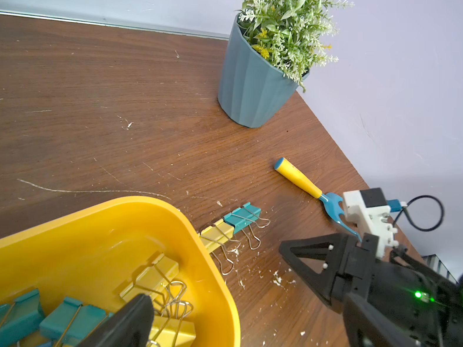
Query: Alignment to the teal binder clip at column 12, row 320, two components please: lateral and vertical. Answer in a sentence.
Result: The planar move that aligns the end effector with the teal binder clip at column 12, row 320 is 17.4 centimetres to the left and 6.1 centimetres down.
Query: tcp to the teal binder clip at column 12, row 320 along the approach axis, how far
Answer in a sentence.
Result: Ignoring sideways offset, the teal binder clip at column 12, row 320 is ahead of the fingertips along the gripper's axis by 2.6 centimetres.
